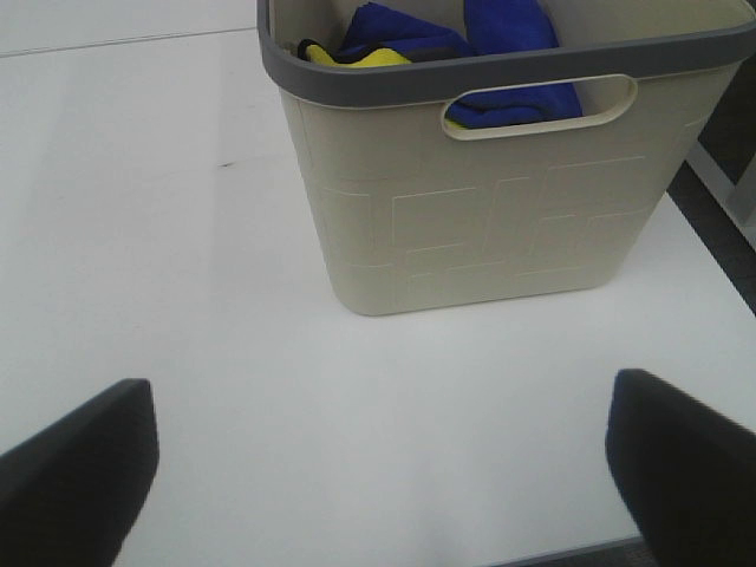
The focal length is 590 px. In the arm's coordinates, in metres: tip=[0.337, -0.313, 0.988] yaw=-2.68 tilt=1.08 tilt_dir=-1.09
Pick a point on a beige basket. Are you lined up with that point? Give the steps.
Beige basket: pixel (496, 225)
Spot straight below the gripper: below the picture
Error right in the picture ≈ 0.073 m
Error up in the picture ≈ 0.194 m
Picture right, in the arm's axes = (cos(yaw), sin(yaw)) = (cos(-2.68), sin(-2.68)) = (-0.895, -0.445)
Picture up, in the arm's axes = (-sin(yaw), cos(yaw)) = (0.445, -0.895)
Move = error right × picture right + error up × picture up = 0.073 × (-0.895, -0.445) + 0.194 × (0.445, -0.895) = (0.021, -0.206) m
Target = tip + move = (0.337, -0.313) + (0.021, -0.206) = (0.358, -0.519) m
Distance to move = √(0.021² + (-0.206)²) = 0.207 m
Lined up (within 0.02 m)? 0.207 ≥ 0.02, so no
